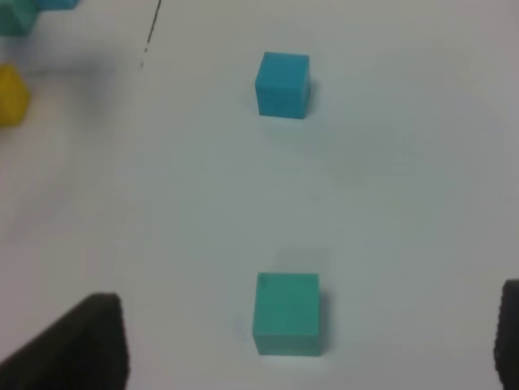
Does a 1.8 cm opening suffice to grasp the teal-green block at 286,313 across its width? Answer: no
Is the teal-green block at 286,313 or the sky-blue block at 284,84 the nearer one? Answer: the teal-green block
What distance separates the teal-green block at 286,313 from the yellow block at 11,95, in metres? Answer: roughly 0.294 m
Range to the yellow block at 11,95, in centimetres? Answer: roughly 44.3 cm
